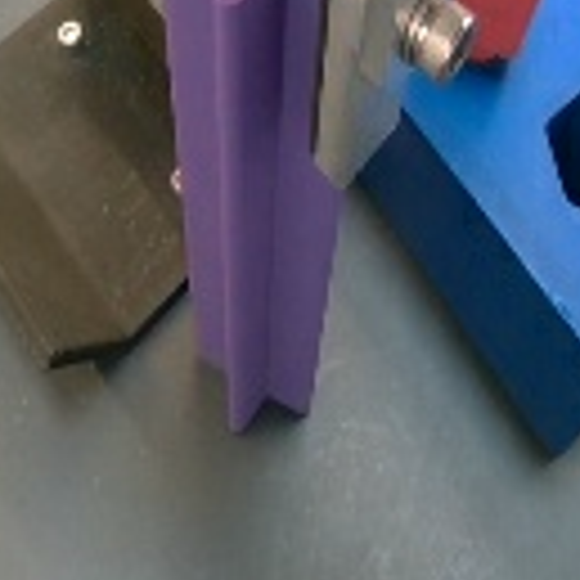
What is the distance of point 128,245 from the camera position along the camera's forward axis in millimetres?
258

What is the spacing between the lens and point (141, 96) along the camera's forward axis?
0.922ft

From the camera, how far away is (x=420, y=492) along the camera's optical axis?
244mm

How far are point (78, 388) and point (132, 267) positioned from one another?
0.123 ft

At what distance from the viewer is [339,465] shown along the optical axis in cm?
24.4

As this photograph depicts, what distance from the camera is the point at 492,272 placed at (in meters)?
0.233

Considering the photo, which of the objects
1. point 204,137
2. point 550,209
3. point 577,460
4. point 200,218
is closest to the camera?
point 204,137

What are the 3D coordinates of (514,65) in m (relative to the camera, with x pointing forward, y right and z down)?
(0.244, 0.078, -0.059)

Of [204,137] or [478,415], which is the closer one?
[204,137]

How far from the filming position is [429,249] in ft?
0.853

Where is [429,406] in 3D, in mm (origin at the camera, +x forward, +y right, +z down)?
(254, 48, 30)

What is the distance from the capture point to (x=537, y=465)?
25.0cm

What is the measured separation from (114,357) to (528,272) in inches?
5.51

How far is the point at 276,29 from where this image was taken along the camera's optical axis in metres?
0.132

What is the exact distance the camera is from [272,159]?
15.8cm

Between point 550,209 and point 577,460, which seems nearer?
point 550,209

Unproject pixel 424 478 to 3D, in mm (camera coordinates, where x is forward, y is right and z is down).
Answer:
(245, 45, 47)

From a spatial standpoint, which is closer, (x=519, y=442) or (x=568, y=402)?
(x=568, y=402)

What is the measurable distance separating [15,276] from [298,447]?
0.339 feet

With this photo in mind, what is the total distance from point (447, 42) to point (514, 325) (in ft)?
0.466

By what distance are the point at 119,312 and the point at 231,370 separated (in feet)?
0.183

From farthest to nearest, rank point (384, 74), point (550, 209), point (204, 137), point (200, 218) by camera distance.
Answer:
point (550, 209) → point (200, 218) → point (204, 137) → point (384, 74)

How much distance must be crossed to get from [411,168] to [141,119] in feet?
0.355
